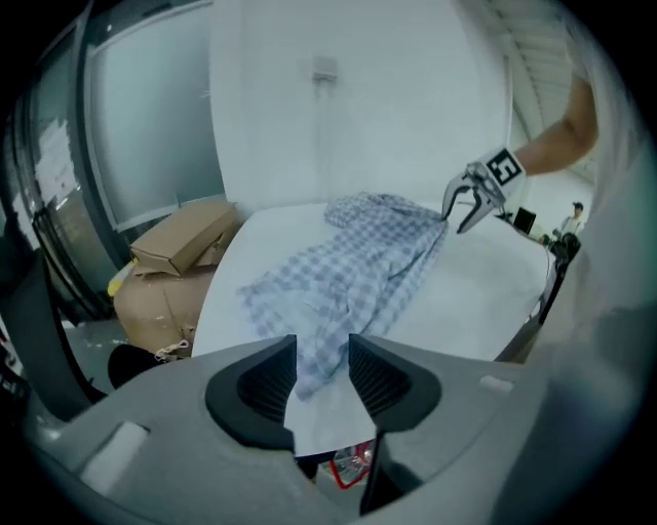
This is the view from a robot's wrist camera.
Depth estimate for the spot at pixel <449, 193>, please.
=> 26.7 centimeters.
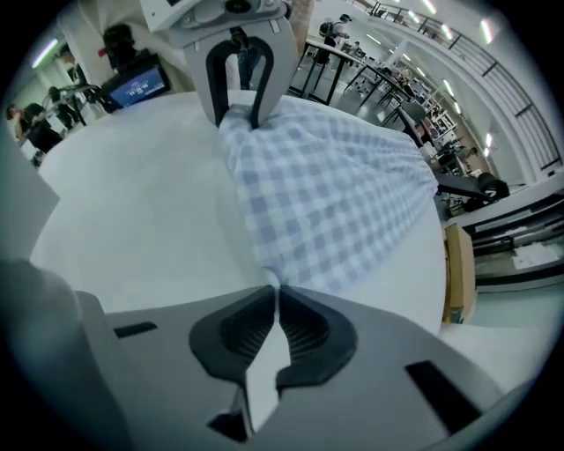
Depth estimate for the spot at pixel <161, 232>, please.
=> 9.6 centimeters.
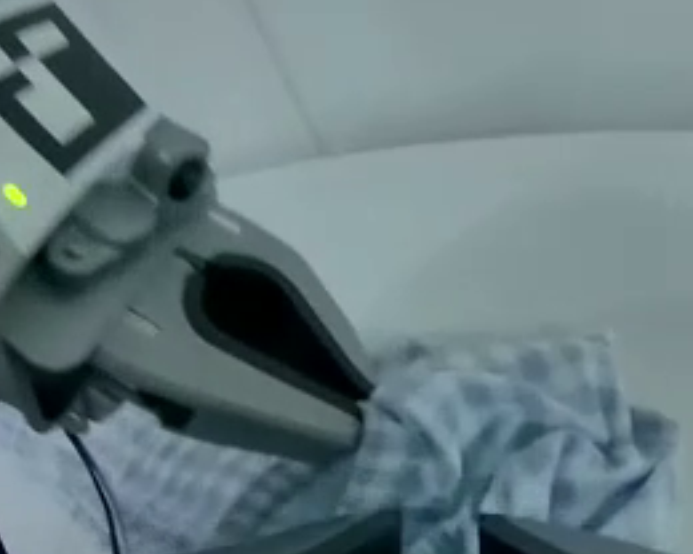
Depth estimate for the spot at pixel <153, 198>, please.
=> 13.5 centimeters.
